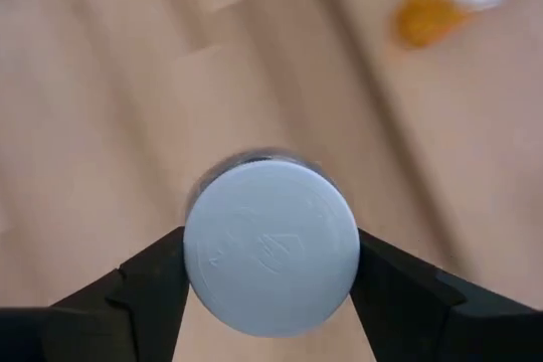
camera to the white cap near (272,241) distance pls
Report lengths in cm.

9.0 centimeters from the camera.

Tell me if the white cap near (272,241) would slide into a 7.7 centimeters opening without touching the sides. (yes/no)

Yes

